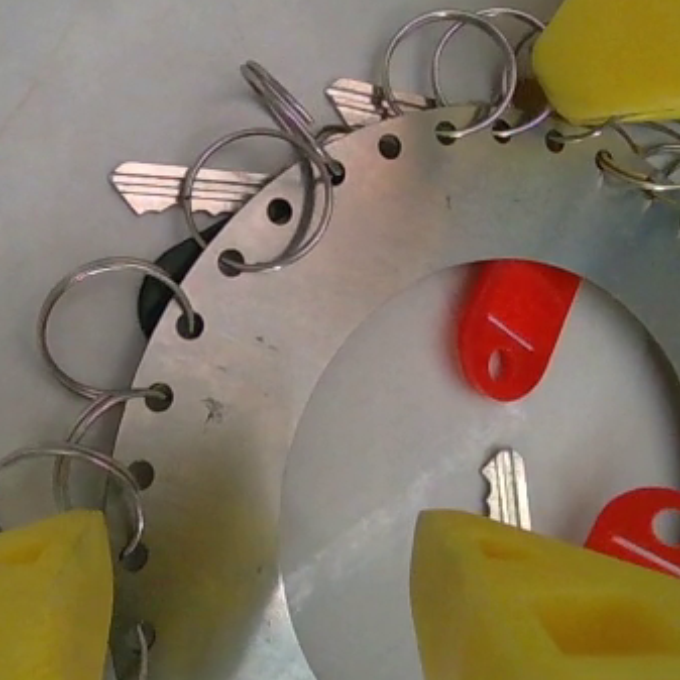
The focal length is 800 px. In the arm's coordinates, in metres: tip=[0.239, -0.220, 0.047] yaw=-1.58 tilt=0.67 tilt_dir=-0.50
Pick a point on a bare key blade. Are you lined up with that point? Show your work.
Bare key blade: at (507, 489)
Spot straight below the gripper: (194, 508)
Gap right in the picture ≈ 0.059 m
Gap up in the picture ≈ -0.001 m
Picture right, in the arm's axes = (cos(yaw), sin(yaw)) = (cos(-1.58), sin(-1.58)) = (-0.009, -1.000)
Picture up, in the arm's axes = (-sin(yaw), cos(yaw)) = (1.000, -0.009)
Move = gap right × picture right + gap up × picture up = 0.059 × (-0.009, -1.000) + (-0.001) × (1.000, -0.009) = (-0.002, -0.059) m
Goal = tip + move = (0.239, -0.220) + (-0.002, -0.059) = (0.237, -0.279) m
Distance to move = √((-0.002)² + (-0.059)²) = 0.059 m
Lined up (within 0.02 m)? 0.059 ≥ 0.02, so no
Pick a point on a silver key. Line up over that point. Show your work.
Silver key: at (174, 186)
Spot straight below the gripper: (194, 508)
Gap right in the picture ≈ -0.003 m
Gap up in the picture ≈ 0.050 m
Picture right, in the arm's axes = (cos(yaw), sin(yaw)) = (cos(-1.58), sin(-1.58)) = (-0.009, -1.000)
Picture up, in the arm's axes = (-sin(yaw), cos(yaw)) = (1.000, -0.009)
Move = gap right × picture right + gap up × picture up = -0.003 × (-0.009, -1.000) + 0.050 × (1.000, -0.009) = (0.050, 0.003) m
Goal = tip + move = (0.239, -0.220) + (0.050, 0.003) = (0.289, -0.217) m
Distance to move = √(0.050² + 0.003²) = 0.050 m
Already lined up (within 0.02 m)? 0.050 ≥ 0.02, so no
